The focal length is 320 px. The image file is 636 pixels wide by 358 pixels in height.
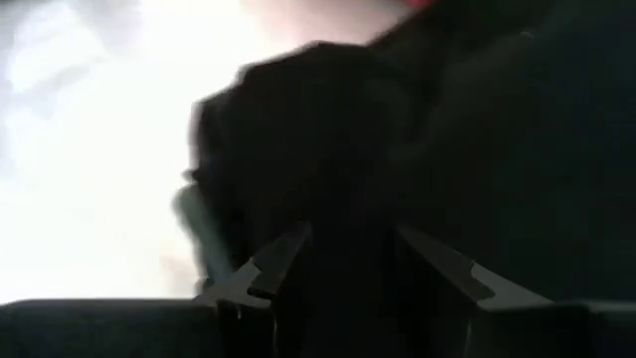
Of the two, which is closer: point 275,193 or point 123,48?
point 275,193

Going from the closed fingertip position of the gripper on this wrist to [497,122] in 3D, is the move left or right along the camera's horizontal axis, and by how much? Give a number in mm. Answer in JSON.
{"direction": "right", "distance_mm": 77}

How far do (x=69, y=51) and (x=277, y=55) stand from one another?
0.306 m

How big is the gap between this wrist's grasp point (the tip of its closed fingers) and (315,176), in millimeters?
44

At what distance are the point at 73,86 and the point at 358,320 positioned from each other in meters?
0.469

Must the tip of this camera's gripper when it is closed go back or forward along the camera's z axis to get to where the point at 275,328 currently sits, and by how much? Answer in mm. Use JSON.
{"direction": "back", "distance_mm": 49}

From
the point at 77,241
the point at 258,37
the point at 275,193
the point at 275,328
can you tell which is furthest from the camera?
the point at 258,37

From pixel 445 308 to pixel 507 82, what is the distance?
0.142 meters

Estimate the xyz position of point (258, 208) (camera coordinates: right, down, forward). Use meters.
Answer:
(-0.027, 0.012, 0.143)

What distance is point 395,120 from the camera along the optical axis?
0.158m

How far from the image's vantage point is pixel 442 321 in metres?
0.071

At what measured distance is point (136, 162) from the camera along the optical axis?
0.325m

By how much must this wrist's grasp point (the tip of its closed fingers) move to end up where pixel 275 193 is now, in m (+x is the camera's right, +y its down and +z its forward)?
(-0.030, -0.013, 0.035)

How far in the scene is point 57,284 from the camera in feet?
0.862

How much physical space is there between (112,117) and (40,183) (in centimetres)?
9.8

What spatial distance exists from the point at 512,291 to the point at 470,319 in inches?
0.40

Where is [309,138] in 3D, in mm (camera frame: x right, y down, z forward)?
(-5, -20, 154)

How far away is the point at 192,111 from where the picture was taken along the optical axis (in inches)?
13.97

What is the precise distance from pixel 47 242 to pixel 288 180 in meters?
0.275

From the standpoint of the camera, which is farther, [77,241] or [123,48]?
[123,48]

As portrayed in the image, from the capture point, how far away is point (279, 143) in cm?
15.2

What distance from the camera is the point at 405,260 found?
0.090 m

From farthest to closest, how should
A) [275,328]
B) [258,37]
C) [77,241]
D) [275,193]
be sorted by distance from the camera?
[258,37], [77,241], [275,193], [275,328]

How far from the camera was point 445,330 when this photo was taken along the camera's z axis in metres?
0.069

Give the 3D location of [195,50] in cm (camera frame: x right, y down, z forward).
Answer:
(-16.1, -16.9, 41.6)

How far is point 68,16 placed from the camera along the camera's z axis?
19.70 inches

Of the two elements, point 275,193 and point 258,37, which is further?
point 258,37
